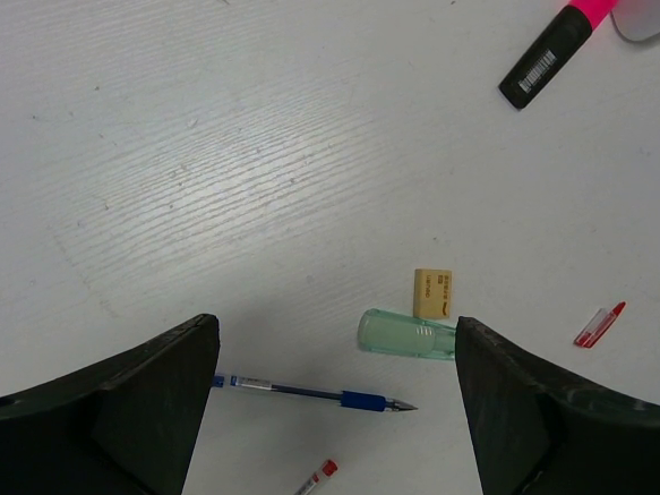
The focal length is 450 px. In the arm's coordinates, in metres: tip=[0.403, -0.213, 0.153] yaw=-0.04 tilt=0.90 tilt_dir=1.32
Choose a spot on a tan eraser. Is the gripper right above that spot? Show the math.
Tan eraser: pixel (433, 283)
Spot straight below the gripper: (287, 299)
Error right in the picture ≈ 0.094 m
Error up in the picture ≈ 0.010 m
Picture right, in the arm's axes = (cos(yaw), sin(yaw)) = (cos(-0.04), sin(-0.04)) = (0.999, -0.040)
Picture up, in the arm's axes = (-sin(yaw), cos(yaw)) = (0.040, 0.999)
Move = error right × picture right + error up × picture up = 0.094 × (0.999, -0.040) + 0.010 × (0.040, 0.999) = (0.094, 0.006) m
Target = tip + move = (0.403, -0.213) + (0.094, 0.006) = (0.497, -0.207) m
Distance to move = √(0.094² + 0.006²) = 0.094 m
Lined up (within 0.02 m)? 0.094 ≥ 0.02, so no
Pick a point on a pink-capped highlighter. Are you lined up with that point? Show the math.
Pink-capped highlighter: pixel (576, 22)
Spot straight below the gripper: (287, 299)
Error right in the picture ≈ 0.193 m
Error up in the picture ≈ 0.189 m
Picture right, in the arm's axes = (cos(yaw), sin(yaw)) = (cos(-0.04), sin(-0.04)) = (0.999, -0.040)
Picture up, in the arm's axes = (-sin(yaw), cos(yaw)) = (0.040, 0.999)
Move = error right × picture right + error up × picture up = 0.193 × (0.999, -0.040) + 0.189 × (0.040, 0.999) = (0.200, 0.181) m
Target = tip + move = (0.403, -0.213) + (0.200, 0.181) = (0.603, -0.032) m
Distance to move = √(0.200² + 0.181²) = 0.270 m
Lined up (within 0.02 m)? 0.270 ≥ 0.02, so no
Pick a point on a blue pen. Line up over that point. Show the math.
Blue pen: pixel (360, 401)
Spot straight below the gripper: (287, 299)
Error right in the picture ≈ 0.047 m
Error up in the picture ≈ -0.067 m
Picture right, in the arm's axes = (cos(yaw), sin(yaw)) = (cos(-0.04), sin(-0.04)) = (0.999, -0.040)
Picture up, in the arm's axes = (-sin(yaw), cos(yaw)) = (0.040, 0.999)
Move = error right × picture right + error up × picture up = 0.047 × (0.999, -0.040) + (-0.067) × (0.040, 0.999) = (0.044, -0.069) m
Target = tip + move = (0.403, -0.213) + (0.044, -0.069) = (0.447, -0.282) m
Distance to move = √(0.044² + (-0.069)²) = 0.082 m
Already lined up (within 0.02 m)? 0.082 ≥ 0.02, so no
